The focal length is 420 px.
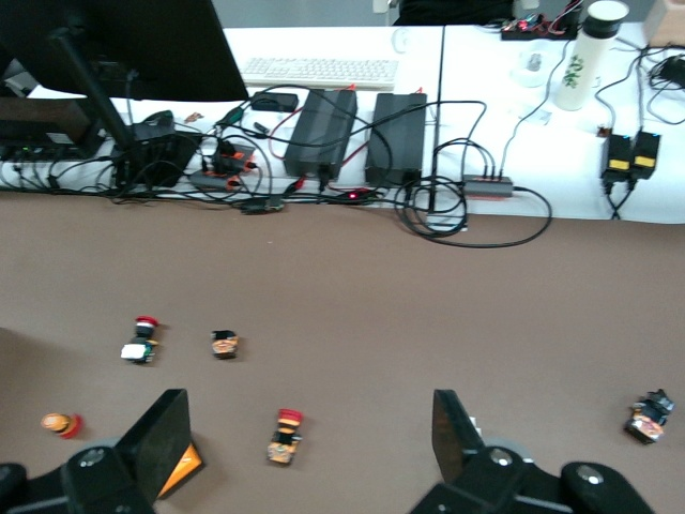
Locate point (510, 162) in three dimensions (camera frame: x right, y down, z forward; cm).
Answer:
(35.9, -21.7, 90.1)

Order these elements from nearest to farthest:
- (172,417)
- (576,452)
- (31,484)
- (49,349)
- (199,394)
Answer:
(31,484), (172,417), (576,452), (199,394), (49,349)

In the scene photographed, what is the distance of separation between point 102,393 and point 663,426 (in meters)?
0.88

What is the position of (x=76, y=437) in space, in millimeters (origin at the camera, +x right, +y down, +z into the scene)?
(-438, 286, 670)

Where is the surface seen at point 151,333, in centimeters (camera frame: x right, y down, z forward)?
(-35.0, 12.9, 74.5)

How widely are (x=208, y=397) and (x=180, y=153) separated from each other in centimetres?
59.5

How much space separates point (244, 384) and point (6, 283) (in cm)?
58.1

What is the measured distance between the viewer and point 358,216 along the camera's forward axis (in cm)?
85.1

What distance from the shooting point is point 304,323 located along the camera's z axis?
2.421 ft

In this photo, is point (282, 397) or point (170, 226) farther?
point (170, 226)

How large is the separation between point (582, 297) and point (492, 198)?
0.836 ft

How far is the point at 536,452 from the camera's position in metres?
0.59

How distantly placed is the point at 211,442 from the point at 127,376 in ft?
0.67

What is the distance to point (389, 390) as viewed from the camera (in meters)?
0.66

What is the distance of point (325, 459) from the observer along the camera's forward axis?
0.62 m

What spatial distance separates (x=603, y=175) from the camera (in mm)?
847

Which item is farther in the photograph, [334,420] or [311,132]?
[311,132]

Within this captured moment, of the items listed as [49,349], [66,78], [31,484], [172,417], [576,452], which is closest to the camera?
[31,484]

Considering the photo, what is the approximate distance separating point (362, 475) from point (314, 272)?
0.36 metres

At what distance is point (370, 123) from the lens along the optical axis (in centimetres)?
91.1

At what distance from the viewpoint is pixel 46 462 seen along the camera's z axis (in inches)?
25.80

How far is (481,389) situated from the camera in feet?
2.13

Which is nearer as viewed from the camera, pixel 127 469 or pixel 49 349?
pixel 127 469
